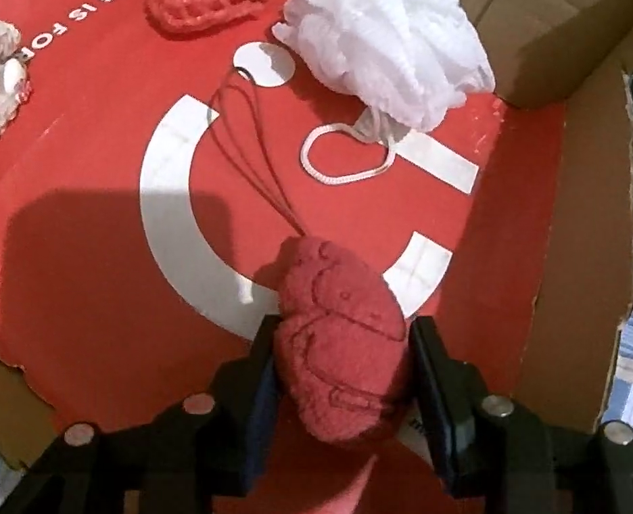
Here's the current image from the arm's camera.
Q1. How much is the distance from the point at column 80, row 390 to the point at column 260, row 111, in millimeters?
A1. Somewhere around 137 mm.

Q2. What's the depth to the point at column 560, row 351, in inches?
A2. Around 4.2 in.

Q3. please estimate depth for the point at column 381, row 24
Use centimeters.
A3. Depth: 14.2 cm.

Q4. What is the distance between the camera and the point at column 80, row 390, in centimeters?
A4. 11.8 cm.

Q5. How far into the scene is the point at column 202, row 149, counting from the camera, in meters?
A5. 0.163 m.

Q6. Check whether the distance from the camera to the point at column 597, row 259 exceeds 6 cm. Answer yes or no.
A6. Yes

